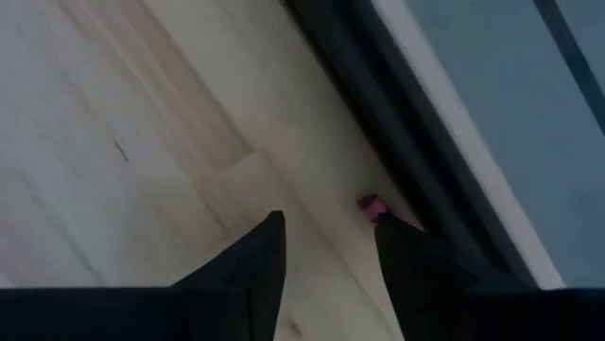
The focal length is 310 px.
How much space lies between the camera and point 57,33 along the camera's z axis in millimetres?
105

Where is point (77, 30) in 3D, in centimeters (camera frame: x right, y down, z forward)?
(-7.9, -4.9, 10.5)

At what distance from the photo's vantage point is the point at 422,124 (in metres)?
0.104

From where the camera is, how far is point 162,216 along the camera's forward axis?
11.2cm

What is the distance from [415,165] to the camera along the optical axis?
10.7 cm

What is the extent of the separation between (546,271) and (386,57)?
106mm

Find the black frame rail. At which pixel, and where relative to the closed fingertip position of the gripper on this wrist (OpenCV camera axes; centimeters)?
[397, 142], offset (2.2, -2.9, -0.2)

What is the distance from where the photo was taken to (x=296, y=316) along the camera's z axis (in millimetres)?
121

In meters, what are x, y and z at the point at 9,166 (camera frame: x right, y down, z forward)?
(-0.102, -0.002, 0.105)

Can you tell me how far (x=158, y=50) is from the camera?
109 mm

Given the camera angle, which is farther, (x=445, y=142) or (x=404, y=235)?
(x=445, y=142)

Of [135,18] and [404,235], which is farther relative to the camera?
[135,18]

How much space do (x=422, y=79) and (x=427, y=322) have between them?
0.076m

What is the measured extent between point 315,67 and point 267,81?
1.9 cm

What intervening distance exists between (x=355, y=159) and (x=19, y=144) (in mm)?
120

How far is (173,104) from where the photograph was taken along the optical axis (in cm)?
11.1

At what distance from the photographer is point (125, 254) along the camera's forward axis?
0.365ft
